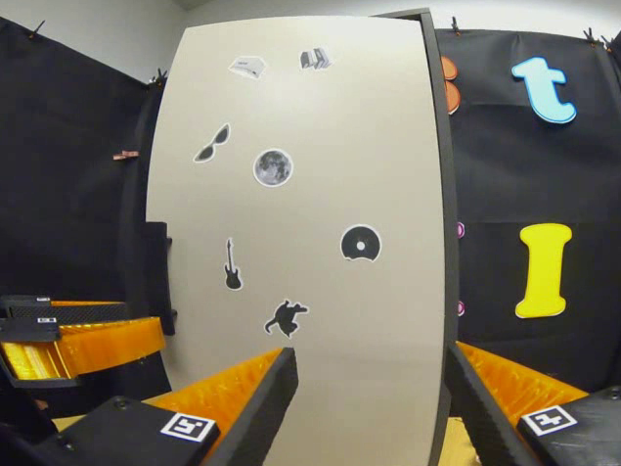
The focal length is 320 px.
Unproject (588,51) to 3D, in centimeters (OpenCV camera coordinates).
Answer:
(96.2, -72.7, 58.8)

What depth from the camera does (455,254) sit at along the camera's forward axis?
0.322 meters

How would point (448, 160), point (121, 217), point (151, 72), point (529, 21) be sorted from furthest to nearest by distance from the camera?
point (151, 72) → point (121, 217) → point (529, 21) → point (448, 160)

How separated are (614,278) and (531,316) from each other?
316mm

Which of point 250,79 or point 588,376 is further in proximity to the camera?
point 588,376

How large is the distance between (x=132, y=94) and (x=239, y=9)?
1018 mm

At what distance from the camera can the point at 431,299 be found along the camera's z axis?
1.073ft

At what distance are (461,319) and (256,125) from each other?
76.4 cm

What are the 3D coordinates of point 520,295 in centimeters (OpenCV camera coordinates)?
(57.5, 21.4, 71.5)

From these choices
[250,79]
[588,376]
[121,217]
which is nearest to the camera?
[250,79]

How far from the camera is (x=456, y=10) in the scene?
85.6 cm

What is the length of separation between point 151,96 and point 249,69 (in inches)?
47.49

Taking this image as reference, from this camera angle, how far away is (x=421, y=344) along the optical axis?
328 mm

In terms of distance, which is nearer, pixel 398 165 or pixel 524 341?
pixel 398 165

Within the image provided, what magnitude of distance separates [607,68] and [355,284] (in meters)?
1.204

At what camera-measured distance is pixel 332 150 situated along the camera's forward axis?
0.351 m

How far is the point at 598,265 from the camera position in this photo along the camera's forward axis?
0.622 metres

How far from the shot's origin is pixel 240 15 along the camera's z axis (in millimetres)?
1497

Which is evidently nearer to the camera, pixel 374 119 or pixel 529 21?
pixel 374 119

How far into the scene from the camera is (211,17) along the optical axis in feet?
5.218

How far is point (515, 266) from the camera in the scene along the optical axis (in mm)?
721

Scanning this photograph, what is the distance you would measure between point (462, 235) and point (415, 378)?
0.561 metres

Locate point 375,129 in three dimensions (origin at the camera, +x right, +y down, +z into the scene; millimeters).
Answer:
(74, -137, 342)
